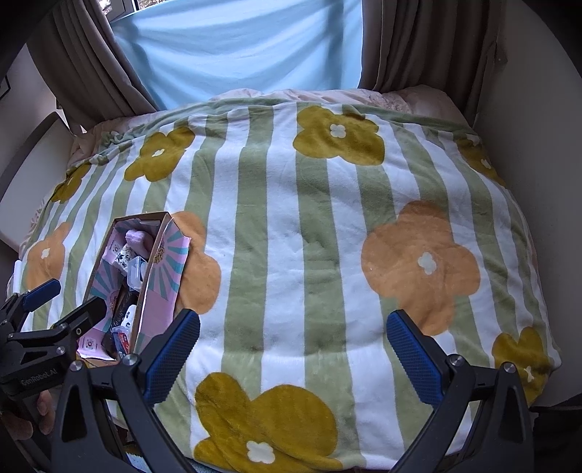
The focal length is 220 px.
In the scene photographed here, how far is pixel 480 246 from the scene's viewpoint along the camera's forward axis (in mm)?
364

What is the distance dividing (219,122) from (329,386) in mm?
730

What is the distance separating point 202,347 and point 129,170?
588mm

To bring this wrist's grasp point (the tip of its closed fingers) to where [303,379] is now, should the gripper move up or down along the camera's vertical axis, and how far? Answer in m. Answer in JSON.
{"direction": "down", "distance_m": 0.166}

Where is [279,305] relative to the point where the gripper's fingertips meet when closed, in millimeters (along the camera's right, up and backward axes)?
(-22, -65, -248)

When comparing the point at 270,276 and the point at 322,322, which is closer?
the point at 322,322

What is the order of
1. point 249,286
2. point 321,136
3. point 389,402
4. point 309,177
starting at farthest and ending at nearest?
point 321,136 > point 309,177 > point 249,286 > point 389,402

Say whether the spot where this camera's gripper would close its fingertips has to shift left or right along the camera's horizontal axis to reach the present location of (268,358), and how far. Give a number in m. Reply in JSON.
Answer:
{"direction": "left", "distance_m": 0.039}

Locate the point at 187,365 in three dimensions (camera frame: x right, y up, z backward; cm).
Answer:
(-17.9, -20.4, -31.2)

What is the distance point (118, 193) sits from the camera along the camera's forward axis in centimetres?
49.5

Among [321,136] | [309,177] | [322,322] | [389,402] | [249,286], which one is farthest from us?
[321,136]

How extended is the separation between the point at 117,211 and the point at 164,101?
2.398 ft

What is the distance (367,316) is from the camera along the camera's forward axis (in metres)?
0.351

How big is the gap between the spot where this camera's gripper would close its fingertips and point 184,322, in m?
0.063

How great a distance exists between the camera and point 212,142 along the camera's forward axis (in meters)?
0.566

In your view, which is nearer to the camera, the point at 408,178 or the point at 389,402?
the point at 389,402

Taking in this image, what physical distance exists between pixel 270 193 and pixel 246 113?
32.0cm

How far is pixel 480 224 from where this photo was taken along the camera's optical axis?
37.5 cm

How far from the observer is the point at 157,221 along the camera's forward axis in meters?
0.383

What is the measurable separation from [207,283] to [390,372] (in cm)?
35.9

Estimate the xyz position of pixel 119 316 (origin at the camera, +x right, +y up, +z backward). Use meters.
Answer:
(-0.356, -0.143, -0.340)

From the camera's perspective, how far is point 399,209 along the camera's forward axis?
42.2cm

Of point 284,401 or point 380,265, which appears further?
point 380,265

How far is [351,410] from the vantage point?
0.819ft

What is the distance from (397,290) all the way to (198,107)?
817mm

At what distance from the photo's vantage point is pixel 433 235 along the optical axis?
15.62 inches

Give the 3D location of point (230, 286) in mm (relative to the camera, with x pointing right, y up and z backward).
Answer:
(-113, -72, -397)
